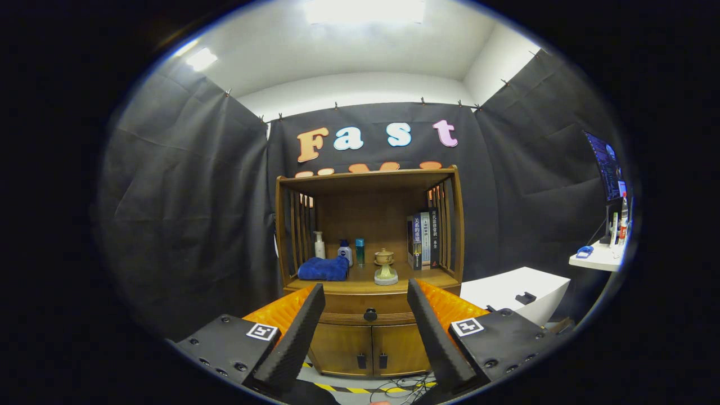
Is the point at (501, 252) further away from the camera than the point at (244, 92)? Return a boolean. false
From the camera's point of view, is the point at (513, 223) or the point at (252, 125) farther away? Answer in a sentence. The point at (252, 125) lies farther out.
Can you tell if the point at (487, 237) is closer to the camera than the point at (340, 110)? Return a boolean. true
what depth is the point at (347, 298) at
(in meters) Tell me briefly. Somewhere near 0.498 m.
